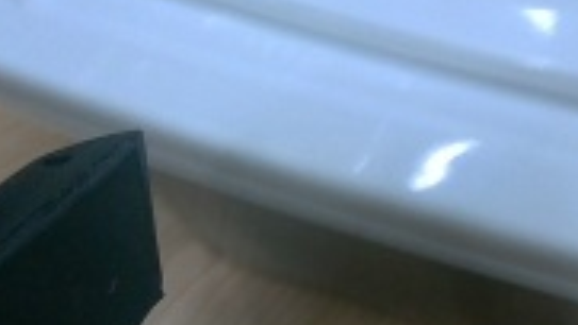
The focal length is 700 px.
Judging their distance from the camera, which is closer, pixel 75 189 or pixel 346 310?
pixel 75 189

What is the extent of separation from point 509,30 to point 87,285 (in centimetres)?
10.4

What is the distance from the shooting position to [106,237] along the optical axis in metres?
0.08

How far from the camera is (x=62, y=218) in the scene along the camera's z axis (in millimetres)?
76

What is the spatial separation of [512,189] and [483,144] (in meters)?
0.01

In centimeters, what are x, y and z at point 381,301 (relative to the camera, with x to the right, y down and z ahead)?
(3.3, 4.8, 24.2)

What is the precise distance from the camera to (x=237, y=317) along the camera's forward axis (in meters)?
0.26

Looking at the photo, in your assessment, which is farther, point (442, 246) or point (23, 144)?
point (23, 144)

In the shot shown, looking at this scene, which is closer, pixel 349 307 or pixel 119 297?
pixel 119 297

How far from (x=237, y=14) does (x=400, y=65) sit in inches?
1.62

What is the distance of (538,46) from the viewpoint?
5.59 inches

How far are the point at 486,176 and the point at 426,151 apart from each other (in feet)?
0.04

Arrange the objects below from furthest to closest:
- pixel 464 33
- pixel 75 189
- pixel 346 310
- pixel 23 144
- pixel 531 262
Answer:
pixel 23 144
pixel 346 310
pixel 464 33
pixel 531 262
pixel 75 189

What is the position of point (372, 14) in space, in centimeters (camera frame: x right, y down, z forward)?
(1.9, -3.3, 15.4)

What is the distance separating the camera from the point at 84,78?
0.509 ft

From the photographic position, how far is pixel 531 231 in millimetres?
119

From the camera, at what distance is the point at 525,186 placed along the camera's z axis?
0.12 metres

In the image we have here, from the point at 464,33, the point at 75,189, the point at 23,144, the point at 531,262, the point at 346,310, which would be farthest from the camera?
the point at 23,144

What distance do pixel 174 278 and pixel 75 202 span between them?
0.20 m

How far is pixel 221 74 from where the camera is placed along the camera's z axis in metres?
0.15

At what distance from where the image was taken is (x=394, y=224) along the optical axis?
0.425 ft

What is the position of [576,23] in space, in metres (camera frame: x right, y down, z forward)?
(0.063, -0.031, 0.144)

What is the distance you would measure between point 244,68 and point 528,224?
0.224 ft
